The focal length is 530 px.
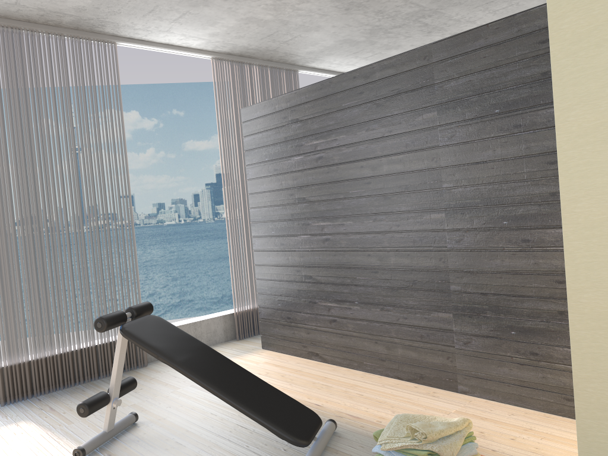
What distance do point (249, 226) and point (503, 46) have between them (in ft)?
10.0

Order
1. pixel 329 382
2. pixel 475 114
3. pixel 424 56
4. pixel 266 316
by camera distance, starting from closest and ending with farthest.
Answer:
1. pixel 475 114
2. pixel 424 56
3. pixel 329 382
4. pixel 266 316

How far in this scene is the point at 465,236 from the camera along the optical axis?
311cm

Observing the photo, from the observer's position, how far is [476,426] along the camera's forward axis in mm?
2754

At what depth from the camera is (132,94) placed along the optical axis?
32.3 meters

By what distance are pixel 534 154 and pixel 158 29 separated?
308 cm

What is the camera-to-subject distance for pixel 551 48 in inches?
71.7

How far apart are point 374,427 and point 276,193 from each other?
7.00 feet

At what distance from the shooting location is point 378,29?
4744 mm

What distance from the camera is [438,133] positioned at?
319 centimetres

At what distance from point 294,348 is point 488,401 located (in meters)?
1.74

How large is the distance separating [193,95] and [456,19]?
30.3m

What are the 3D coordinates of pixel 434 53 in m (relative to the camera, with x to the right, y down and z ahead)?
(0.78, -1.05, 3.16)

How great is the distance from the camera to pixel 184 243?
33.1 meters

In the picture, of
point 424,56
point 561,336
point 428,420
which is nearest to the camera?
point 428,420

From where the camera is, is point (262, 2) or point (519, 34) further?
point (262, 2)

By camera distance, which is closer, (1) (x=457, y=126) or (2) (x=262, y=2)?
(1) (x=457, y=126)

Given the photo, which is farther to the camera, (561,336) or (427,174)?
(427,174)

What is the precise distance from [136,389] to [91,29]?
9.18 feet

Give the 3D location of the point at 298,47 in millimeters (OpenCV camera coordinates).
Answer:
(-49, -1734, 5066)

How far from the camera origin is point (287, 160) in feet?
13.9

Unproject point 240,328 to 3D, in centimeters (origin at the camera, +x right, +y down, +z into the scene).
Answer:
(-62, 98, 512)

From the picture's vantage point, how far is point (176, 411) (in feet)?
11.0
